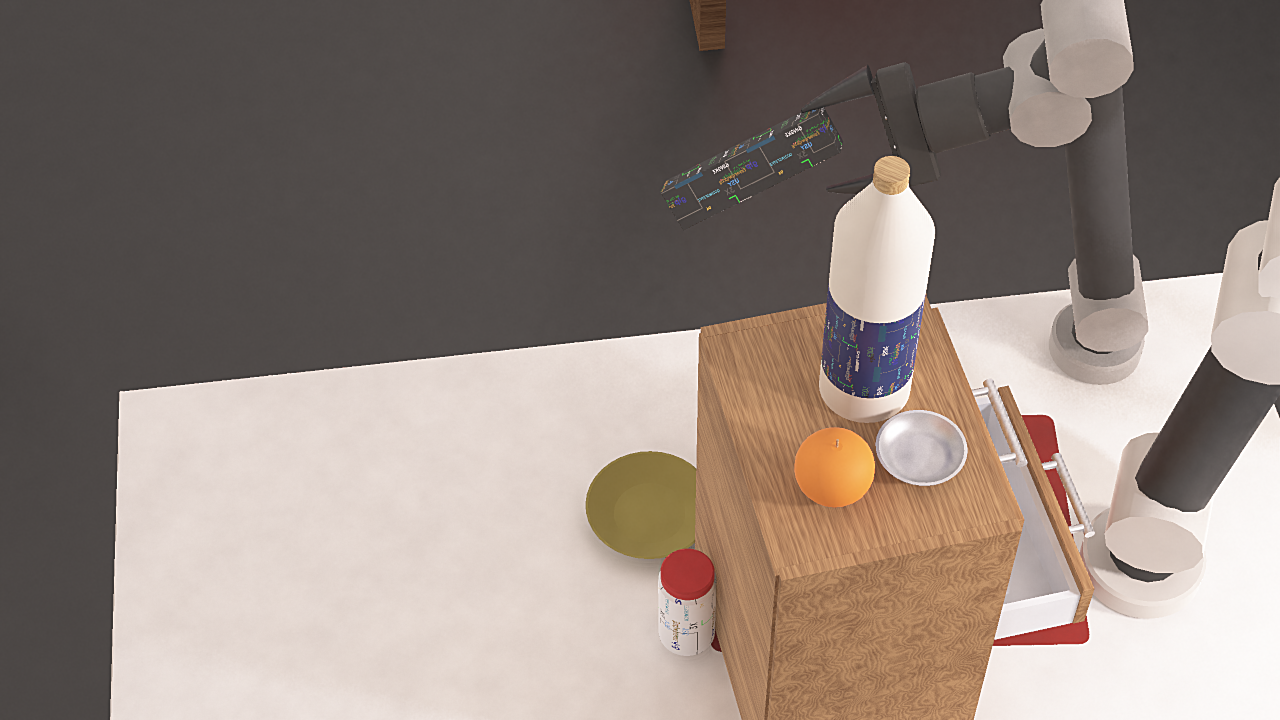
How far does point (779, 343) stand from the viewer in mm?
2039

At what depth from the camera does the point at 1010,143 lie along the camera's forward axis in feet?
12.484

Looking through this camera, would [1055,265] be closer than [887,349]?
No

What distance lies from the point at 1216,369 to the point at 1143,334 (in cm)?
43.3

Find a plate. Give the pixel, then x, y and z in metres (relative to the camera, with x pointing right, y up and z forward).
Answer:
[644, 504], at (0.005, -0.169, 2.428)

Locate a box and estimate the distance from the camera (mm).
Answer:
(752,167), 2284 mm

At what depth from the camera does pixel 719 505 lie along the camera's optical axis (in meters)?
2.128

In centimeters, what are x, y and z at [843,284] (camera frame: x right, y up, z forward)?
(18.0, 6.7, 183.9)

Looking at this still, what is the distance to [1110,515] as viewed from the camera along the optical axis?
2.247 meters

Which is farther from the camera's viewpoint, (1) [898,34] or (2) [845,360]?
(1) [898,34]

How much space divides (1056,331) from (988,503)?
2.162 feet

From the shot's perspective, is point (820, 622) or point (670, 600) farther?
point (670, 600)

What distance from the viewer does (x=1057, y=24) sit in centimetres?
211.3

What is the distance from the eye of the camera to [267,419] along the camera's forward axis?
2.512 m

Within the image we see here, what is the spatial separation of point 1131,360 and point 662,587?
68.0cm

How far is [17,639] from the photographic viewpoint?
3.210 m

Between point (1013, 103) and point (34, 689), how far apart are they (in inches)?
71.19

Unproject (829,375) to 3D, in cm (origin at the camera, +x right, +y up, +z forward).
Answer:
(17.8, -1.5, 195.6)

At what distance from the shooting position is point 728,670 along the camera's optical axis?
2.292m
